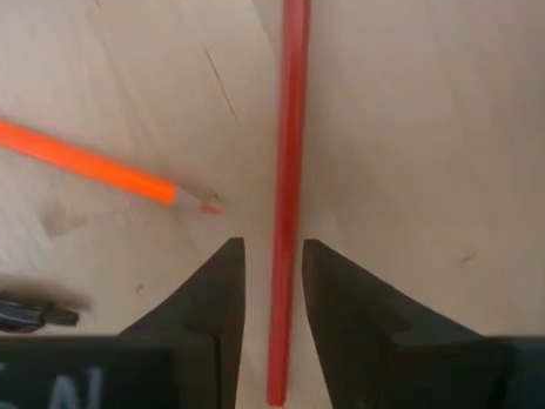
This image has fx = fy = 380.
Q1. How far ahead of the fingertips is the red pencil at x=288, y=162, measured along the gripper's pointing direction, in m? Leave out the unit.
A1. 0.021

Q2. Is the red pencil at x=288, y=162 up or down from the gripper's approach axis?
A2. up

